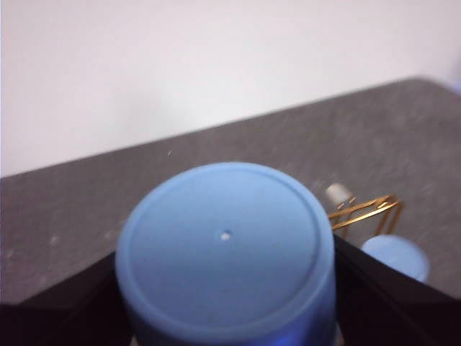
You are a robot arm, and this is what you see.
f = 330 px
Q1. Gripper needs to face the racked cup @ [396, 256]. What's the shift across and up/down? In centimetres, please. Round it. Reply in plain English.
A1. For a straight-on approach to the racked cup @ [396, 256], shift the end effector 15 centimeters right and 11 centimeters down.

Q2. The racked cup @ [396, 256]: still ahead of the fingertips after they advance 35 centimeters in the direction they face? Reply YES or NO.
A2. NO

